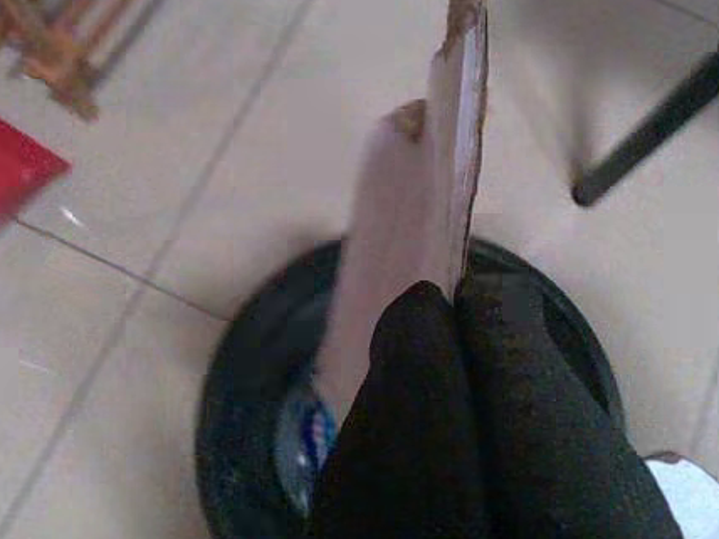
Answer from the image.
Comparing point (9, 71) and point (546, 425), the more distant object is point (9, 71).
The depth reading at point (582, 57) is 28 inches.
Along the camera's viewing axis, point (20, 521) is 23 inches out.
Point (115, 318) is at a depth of 25 inches.
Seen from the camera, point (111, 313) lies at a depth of 25 inches.
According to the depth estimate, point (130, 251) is 25 inches from the camera.
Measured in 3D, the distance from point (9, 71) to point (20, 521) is 16 inches.
